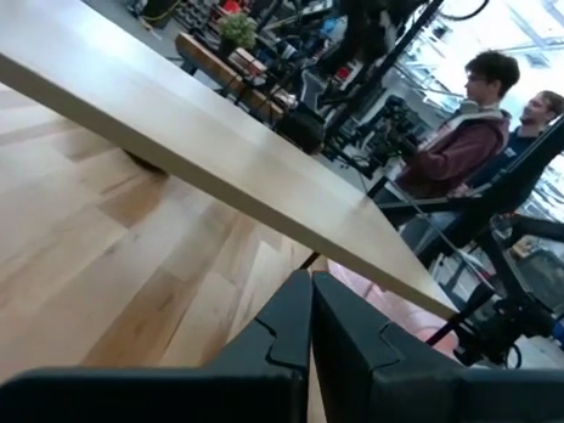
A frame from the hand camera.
For the fingertips to be even with the pink slide, the arm must advance 307 millimeters.
In the photo, the pink slide is found to the right of the gripper.
From the wrist cam's viewpoint, getting the tool on the pink slide means going down.
